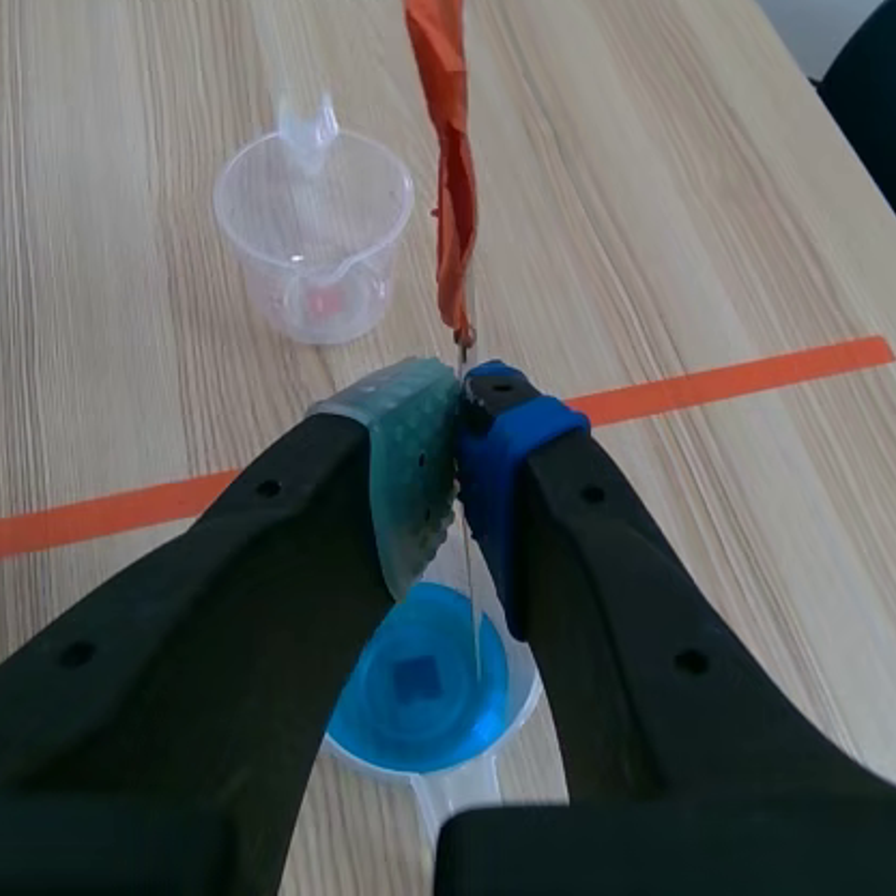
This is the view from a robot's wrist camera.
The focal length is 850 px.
If someone named the wrong side of the orange-red strip seen at (80,521) for the cup seen at (314,198) from the camera's view, which side would the error say: left or right? left
Would pushing the cup seen at (314,198) toward the orange-red strip seen at (80,521) send it rightward in this image? no
